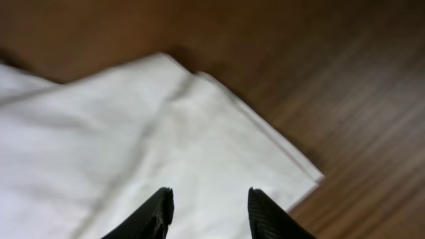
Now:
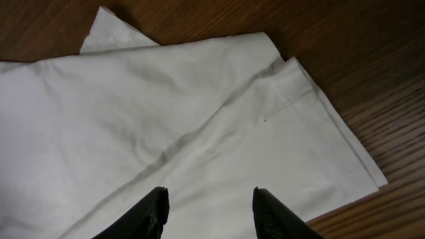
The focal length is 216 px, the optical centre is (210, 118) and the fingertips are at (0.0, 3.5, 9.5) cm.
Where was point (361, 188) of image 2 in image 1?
[300, 186]
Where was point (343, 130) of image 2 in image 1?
[271, 133]
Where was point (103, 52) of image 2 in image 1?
out of view
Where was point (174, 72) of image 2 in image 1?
[81, 113]
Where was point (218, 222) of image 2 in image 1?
out of view
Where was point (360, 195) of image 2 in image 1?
[301, 193]
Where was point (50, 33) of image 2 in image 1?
out of view
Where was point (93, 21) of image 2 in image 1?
out of view
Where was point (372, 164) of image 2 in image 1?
[305, 160]
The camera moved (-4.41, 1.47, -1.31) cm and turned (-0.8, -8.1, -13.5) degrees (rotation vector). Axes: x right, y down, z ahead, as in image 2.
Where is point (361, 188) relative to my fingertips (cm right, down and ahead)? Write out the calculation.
Match in image 1: (300, 186)
Lens distortion: small
Corrected for the turn = (300, 186) rotated by (0.8, 8.1, 13.5) degrees = (318, 211)
Parallax in x = 318 - 361 = -43 px
Pixels from centre = 318 - 210 = 108 px
Depth = (focal length × move right - pixels from centre × move ahead) / parallax = (216 × (-4.41) - 108 × (-1.31)) / (-43) = (-952.56 - (-141.48)) / (-43) = -811.08 / (-43) = 18.9 cm
Right of the camera ≈ 13.4 cm
Down from the camera ≈ 6.2 cm
From the fingertips = (right, down, depth) - fingertips = (13.4, 6.2, 18.9) - (0.0, 3.5, 9.5) = (13.4, 2.7, 9.4) cm
Between the fingers? no
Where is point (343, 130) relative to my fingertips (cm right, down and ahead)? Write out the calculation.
Match in image 1: (271, 133)
Lens distortion: small
Corrected for the turn = (271, 133) rotated by (0.8, 8.1, 13.5) degrees = (300, 149)
Parallax in x = 300 - 343 = -43 px
Pixels from centre = 300 - 210 = 90 px
Depth = (focal length × move right - pixels from centre × move ahead) / parallax = (216 × (-4.41) - 90 × (-1.31)) / (-43) = (-952.56 - (-117.9)) / (-43) = -834.66 / (-43) = 19.4 cm
Right of the camera ≈ 12.1 cm
Down from the camera ≈ 1.1 cm
From the fingertips = (right, down, depth) - fingertips = (12.1, 1.1, 19.4) - (0.0, 3.5, 9.5) = (12.1, -2.4, 9.9) cm
Between the fingers? no
